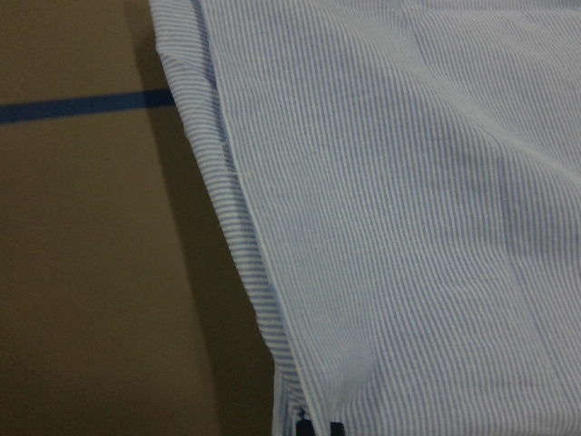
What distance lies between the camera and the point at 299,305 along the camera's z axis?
171mm

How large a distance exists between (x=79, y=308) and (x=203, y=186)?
0.08 m

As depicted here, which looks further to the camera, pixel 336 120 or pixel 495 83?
pixel 495 83

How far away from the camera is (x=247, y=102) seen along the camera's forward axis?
201mm

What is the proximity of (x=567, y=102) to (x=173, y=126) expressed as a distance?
0.21 metres

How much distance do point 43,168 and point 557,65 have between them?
0.919 feet

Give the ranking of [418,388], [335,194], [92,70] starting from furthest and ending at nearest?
[92,70]
[335,194]
[418,388]

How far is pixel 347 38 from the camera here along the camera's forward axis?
207mm

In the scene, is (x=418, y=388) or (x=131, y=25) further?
(x=131, y=25)

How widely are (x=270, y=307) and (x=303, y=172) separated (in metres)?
0.06

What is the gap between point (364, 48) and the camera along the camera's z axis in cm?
20.7

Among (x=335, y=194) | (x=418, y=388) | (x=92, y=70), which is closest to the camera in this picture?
(x=418, y=388)

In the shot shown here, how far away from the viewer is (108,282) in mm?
185

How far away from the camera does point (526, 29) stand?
9.79 inches

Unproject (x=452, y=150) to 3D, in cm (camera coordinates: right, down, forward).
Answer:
(7.8, -3.4, 20.4)

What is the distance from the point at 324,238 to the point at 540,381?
111 millimetres

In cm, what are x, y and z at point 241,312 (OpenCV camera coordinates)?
(-2.2, 4.1, 18.9)

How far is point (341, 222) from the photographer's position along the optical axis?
0.630 ft

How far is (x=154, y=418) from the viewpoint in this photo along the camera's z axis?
170 millimetres

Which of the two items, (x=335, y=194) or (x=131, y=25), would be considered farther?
(x=131, y=25)

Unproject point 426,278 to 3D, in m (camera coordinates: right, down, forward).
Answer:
(0.061, 0.026, 0.189)

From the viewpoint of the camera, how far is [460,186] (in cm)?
20.3

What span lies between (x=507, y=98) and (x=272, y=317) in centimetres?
17.3
